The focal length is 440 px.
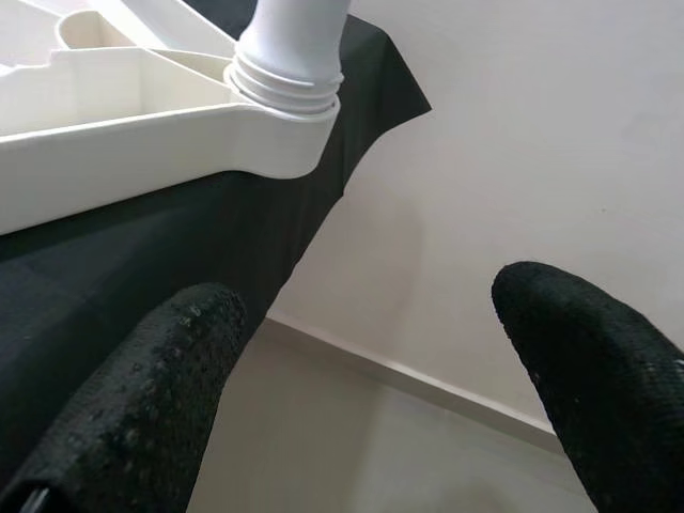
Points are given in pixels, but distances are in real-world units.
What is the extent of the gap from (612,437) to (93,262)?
16.4 centimetres

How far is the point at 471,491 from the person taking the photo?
2.753ft

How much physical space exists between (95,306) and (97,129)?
0.065 meters

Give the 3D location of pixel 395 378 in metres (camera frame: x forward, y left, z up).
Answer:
(0.910, -0.106, -0.259)

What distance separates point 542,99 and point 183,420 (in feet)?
1.930

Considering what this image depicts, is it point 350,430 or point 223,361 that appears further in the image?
point 350,430

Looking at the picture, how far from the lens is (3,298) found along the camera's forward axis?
13.8 centimetres

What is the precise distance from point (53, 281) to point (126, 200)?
5.2cm

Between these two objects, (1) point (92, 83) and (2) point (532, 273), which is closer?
(2) point (532, 273)

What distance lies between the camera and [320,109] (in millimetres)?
222

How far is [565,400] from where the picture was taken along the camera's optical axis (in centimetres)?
7.6

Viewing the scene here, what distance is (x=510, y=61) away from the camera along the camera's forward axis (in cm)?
52.3

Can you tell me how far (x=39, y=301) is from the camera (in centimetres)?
14.1

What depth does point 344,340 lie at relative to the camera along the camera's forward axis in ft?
2.946

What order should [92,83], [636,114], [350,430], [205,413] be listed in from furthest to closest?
[350,430], [636,114], [92,83], [205,413]

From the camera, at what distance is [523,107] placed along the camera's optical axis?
55.1 centimetres

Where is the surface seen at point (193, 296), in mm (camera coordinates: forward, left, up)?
(84, 29, -8)

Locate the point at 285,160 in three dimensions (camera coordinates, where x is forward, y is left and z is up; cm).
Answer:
(23.2, 3.2, 5.0)

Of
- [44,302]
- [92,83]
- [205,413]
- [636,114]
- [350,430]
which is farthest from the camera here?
[350,430]

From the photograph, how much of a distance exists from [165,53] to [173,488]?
0.200m

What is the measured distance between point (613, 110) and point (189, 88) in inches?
20.73

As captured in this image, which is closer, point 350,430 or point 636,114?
point 636,114

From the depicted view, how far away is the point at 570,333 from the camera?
0.249 feet
